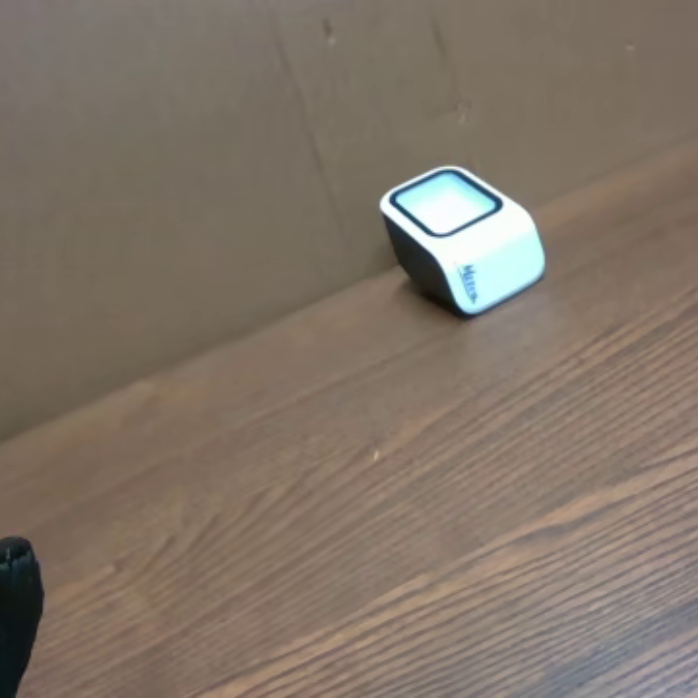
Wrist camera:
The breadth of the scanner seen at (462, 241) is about 10.9 centimetres.
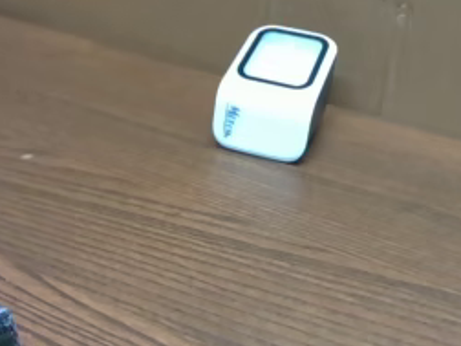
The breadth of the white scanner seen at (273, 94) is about 9.5 centimetres.
